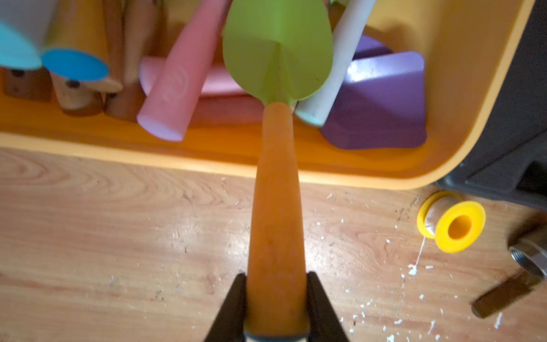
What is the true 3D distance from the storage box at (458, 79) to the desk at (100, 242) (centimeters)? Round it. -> 34 cm
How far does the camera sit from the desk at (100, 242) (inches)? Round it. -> 9 in
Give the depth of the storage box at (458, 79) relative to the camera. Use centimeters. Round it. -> 15 cm
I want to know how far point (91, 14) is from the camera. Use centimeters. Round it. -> 10 cm
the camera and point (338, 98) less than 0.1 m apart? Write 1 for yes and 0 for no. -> 0
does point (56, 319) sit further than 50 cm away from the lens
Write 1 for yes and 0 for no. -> 0
